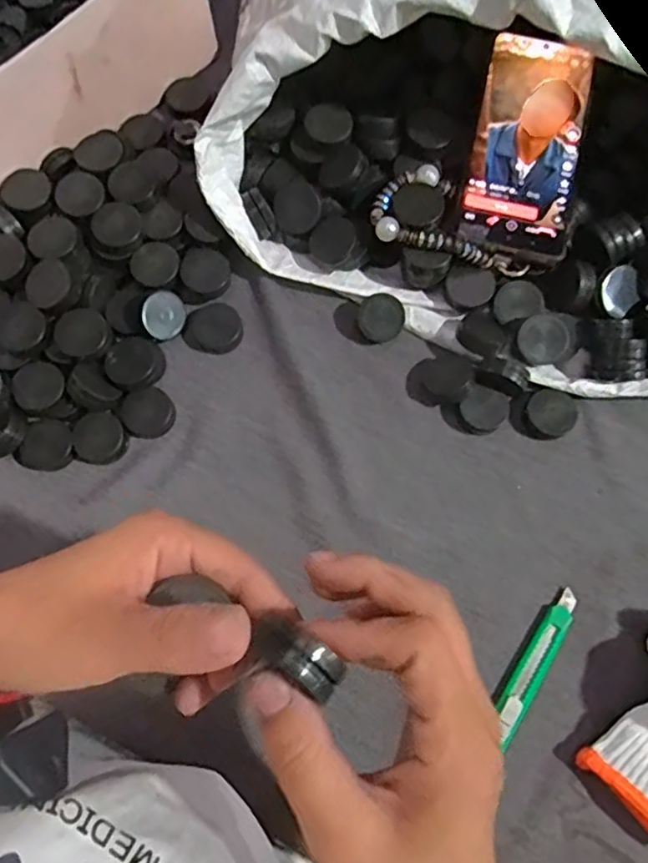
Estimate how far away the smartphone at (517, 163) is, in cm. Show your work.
Edge pixels: (555, 41), (514, 260)
True size across the view ≈ 15.1 cm
Size in pixels = sqrt((555 - 514)^2 + (260 - 41)^2) = 223 px
Focal length ≈ 600 px
Depth = focal length * true size / size in pixels = 600 * 15.1 / 223 = 40.6 cm
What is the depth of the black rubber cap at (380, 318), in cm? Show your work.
Edge pixels: (380, 293), (380, 344)
True size across the view ≈ 3.5 cm
Size in pixels = 344 - 293 = 51 px
Depth = focal length * true size / size in pixels = 600 * 3.5 / 51 = 41.2 cm
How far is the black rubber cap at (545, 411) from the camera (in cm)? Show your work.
Edge pixels: (519, 414), (579, 414)
True size across the view ≈ 3.9 cm
Size in pixels = 579 - 519 = 60 px
Depth = focal length * true size / size in pixels = 600 * 3.9 / 60 = 39.0 cm
